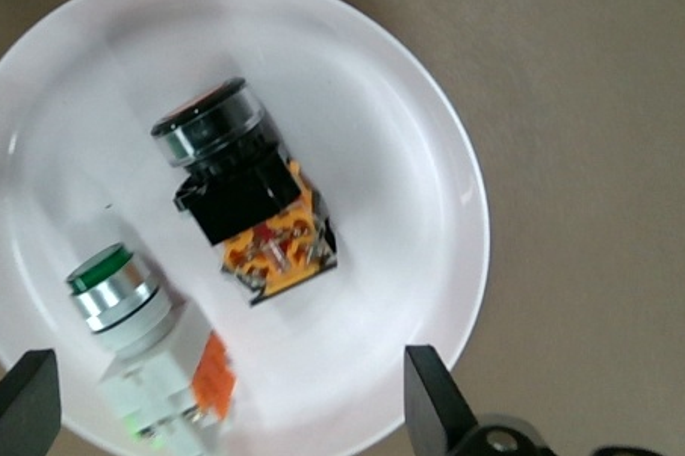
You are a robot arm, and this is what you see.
If the end effector should aim straight at the small white plate at x=62, y=172, what in-plane move is needed? Roughly is fine.
Slide 6 centimeters left and 4 centimeters up.
Report the distance the green cap at x=109, y=261 lies ahead of the fingertips along the gripper's heading. Roughly is fine.
4 centimeters in the pointing direction.
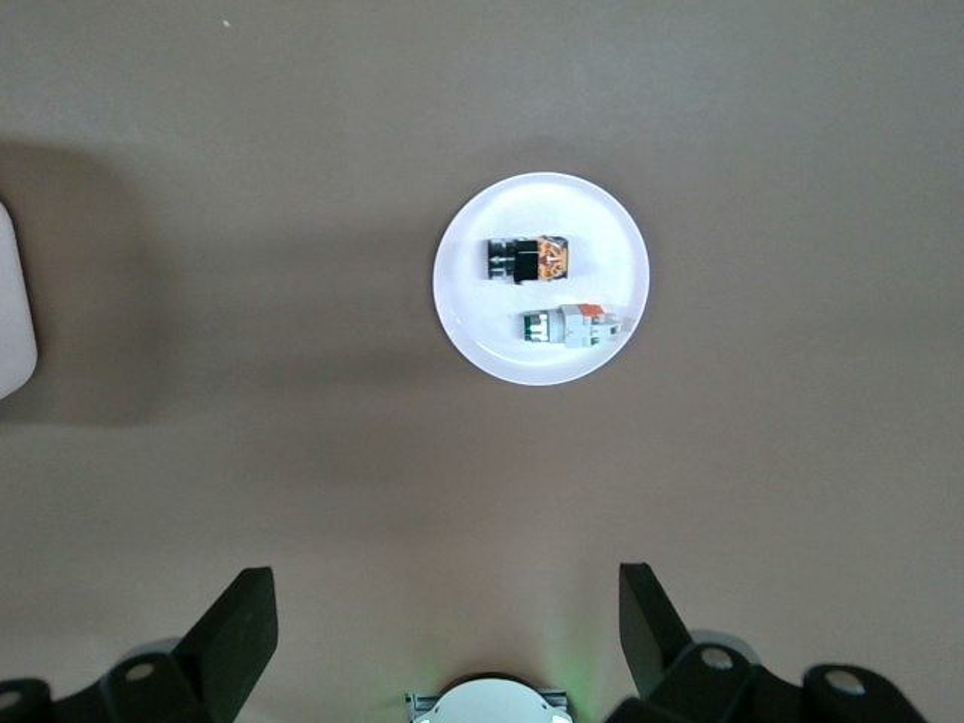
If the end effector should aim straight at the small white plate at x=479, y=309, what in-plane move is needed? Roughly is fine.
Slide 1 centimeter right and 7 centimeters up.
Report the distance the small white plate at x=479, y=309 lies ahead of the fingertips along the gripper's heading. Roughly is fine.
37 centimeters in the pointing direction.
